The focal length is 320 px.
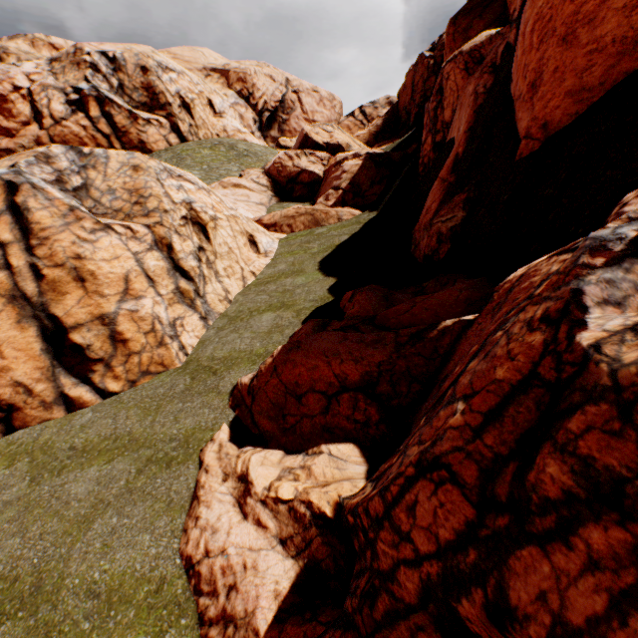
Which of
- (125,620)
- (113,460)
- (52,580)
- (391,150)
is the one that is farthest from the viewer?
(391,150)

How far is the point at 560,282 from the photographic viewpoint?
3.05m

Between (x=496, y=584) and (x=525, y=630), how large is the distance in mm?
268

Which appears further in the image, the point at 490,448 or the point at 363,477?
the point at 363,477

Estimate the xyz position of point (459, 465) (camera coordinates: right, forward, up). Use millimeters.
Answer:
(1275, 2904, -1330)

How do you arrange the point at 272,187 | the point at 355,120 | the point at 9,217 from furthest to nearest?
the point at 355,120 → the point at 272,187 → the point at 9,217

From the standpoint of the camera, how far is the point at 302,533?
507 centimetres

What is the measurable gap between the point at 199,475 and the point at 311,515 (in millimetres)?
3043

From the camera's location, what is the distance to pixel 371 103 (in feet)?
260

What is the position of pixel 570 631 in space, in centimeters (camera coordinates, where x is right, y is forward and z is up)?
(148, 187, -184)

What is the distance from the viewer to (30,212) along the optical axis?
9906mm

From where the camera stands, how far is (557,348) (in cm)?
258

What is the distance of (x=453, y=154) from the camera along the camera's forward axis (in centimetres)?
1164

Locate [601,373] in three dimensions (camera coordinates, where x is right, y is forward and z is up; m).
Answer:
(1.87, 2.11, -0.36)

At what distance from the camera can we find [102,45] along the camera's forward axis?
1780 inches

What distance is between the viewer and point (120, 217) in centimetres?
1191

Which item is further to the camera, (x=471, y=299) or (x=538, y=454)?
(x=471, y=299)

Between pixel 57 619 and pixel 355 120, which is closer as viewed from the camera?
pixel 57 619

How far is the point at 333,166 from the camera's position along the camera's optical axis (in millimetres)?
28812

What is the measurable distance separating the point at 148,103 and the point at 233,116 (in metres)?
18.7

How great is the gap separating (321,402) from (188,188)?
1172 cm

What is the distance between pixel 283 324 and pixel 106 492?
6.72 meters

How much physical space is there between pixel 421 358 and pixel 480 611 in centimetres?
427
